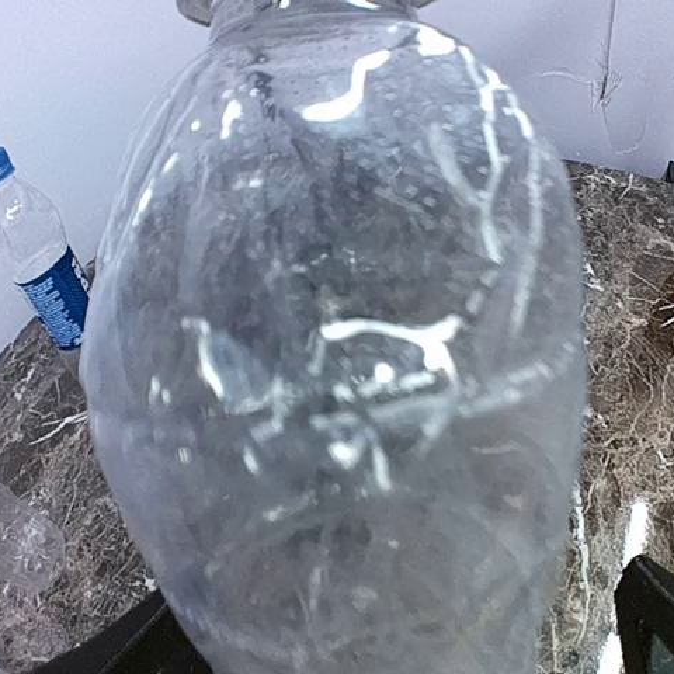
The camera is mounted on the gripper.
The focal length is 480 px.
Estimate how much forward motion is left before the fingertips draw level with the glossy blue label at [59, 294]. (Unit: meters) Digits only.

0.226

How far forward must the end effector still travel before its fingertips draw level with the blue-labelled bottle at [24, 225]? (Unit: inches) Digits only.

8.2

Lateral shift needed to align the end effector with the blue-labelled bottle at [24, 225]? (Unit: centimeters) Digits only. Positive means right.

-27.9

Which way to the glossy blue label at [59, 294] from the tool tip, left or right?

left

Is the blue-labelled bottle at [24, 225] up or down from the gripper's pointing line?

up

